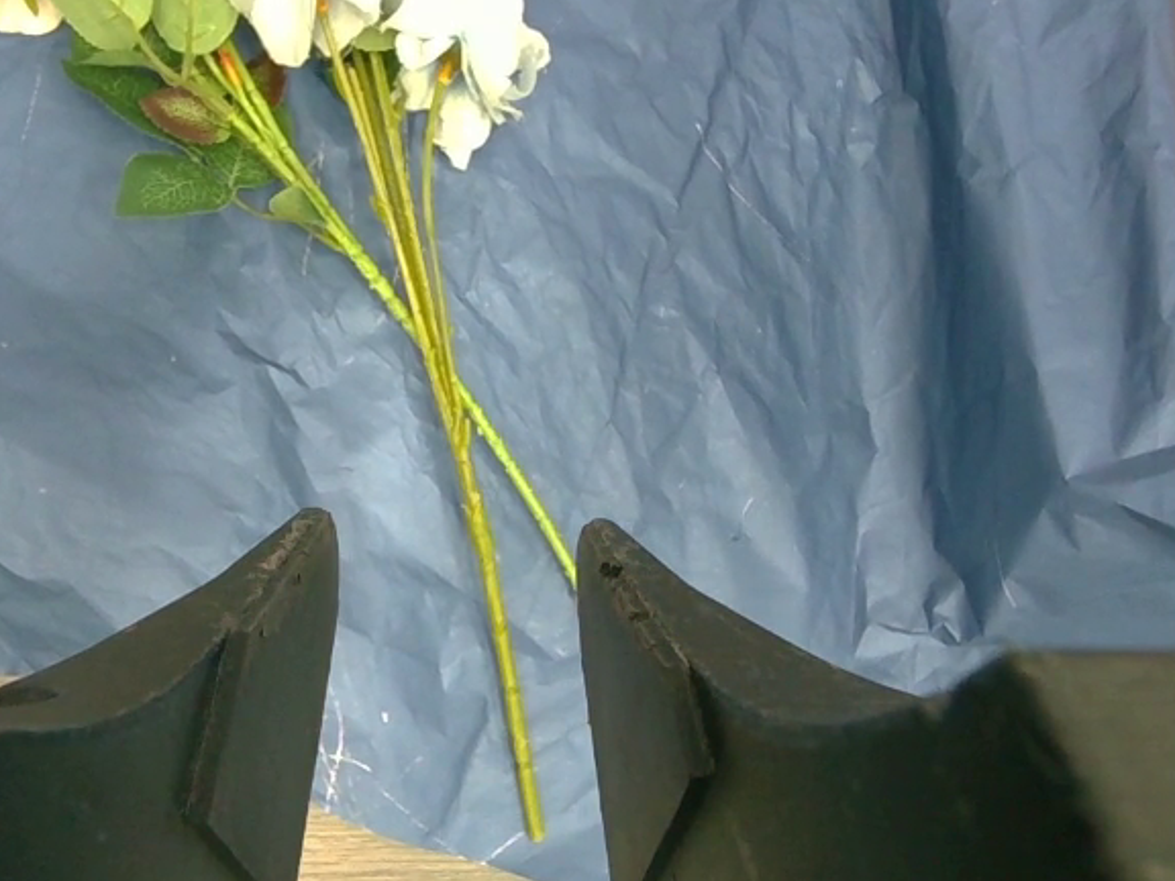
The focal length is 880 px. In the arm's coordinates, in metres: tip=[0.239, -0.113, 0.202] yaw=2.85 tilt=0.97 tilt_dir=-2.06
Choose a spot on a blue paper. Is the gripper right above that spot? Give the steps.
Blue paper: pixel (853, 353)
Where the gripper would land: (321, 510)
Gap right in the picture ≈ 0.230 m
Gap up in the picture ≈ 0.068 m
Picture right, in the arm's axes = (cos(yaw), sin(yaw)) = (cos(2.85), sin(2.85)) = (-0.958, 0.287)
Picture up, in the arm's axes = (-sin(yaw), cos(yaw)) = (-0.287, -0.958)
Move = gap right × picture right + gap up × picture up = 0.230 × (-0.958, 0.287) + 0.068 × (-0.287, -0.958) = (-0.240, 0.001) m
Goal = tip + move = (0.239, -0.113) + (-0.240, 0.001) = (-0.001, -0.112) m
Length of the move = √((-0.240)² + 0.001²) = 0.240 m
Lined up (within 0.02 m)? 0.240 ≥ 0.02, so no
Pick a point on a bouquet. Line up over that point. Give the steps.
Bouquet: pixel (386, 11)
Where the gripper would land: (321, 510)
Gap right in the picture ≈ 0.013 m
Gap up in the picture ≈ 0.166 m
Picture right, in the arm's axes = (cos(yaw), sin(yaw)) = (cos(2.85), sin(2.85)) = (-0.958, 0.287)
Picture up, in the arm's axes = (-sin(yaw), cos(yaw)) = (-0.287, -0.958)
Move = gap right × picture right + gap up × picture up = 0.013 × (-0.958, 0.287) + 0.166 × (-0.287, -0.958) = (-0.060, -0.155) m
Goal = tip + move = (0.239, -0.113) + (-0.060, -0.155) = (0.179, -0.268) m
Length of the move = √((-0.060)² + (-0.155)²) = 0.166 m
Lined up already (within 0.02 m)? 0.166 ≥ 0.02, so no
